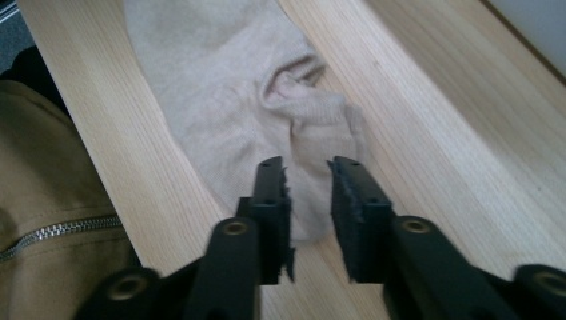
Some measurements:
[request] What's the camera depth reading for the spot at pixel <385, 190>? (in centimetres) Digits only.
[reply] 14.0
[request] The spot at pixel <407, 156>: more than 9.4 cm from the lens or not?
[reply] yes
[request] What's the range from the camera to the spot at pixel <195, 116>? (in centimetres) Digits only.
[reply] 16.1
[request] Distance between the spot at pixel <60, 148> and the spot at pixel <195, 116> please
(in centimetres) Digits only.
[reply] 12.2
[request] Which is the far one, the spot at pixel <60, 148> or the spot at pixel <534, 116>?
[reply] spot at pixel <60, 148>
